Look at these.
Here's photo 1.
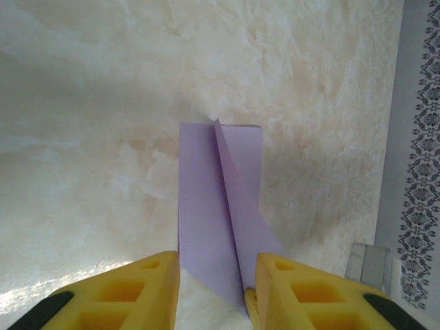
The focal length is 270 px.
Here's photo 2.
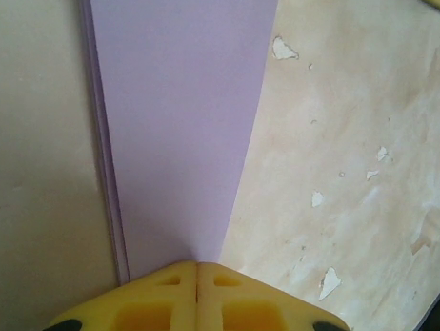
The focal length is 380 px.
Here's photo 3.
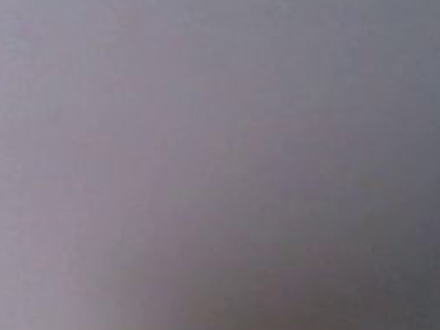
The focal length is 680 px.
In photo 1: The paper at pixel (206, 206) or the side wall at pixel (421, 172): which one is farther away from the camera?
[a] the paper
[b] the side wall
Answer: [b] the side wall
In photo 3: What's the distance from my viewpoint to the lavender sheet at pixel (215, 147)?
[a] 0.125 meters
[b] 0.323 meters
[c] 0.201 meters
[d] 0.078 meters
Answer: [d] 0.078 meters
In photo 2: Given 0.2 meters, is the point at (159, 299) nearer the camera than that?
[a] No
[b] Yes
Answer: [b] Yes
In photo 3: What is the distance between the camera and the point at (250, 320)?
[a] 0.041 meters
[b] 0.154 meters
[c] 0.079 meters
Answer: [c] 0.079 meters
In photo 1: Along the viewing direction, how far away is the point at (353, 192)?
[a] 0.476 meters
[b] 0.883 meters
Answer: [a] 0.476 meters
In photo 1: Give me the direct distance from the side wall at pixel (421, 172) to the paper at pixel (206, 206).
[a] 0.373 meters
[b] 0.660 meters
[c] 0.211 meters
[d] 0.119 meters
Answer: [b] 0.660 meters
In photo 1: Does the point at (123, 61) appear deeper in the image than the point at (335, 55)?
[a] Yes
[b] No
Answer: [b] No
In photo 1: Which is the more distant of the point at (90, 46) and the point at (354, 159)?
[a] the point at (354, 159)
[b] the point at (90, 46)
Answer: [a] the point at (354, 159)
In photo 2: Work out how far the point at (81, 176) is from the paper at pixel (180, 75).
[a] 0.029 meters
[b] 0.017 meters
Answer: [a] 0.029 meters
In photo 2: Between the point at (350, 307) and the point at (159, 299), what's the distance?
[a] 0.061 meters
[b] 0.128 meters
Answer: [b] 0.128 meters
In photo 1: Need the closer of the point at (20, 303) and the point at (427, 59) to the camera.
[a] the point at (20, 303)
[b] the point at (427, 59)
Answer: [a] the point at (20, 303)
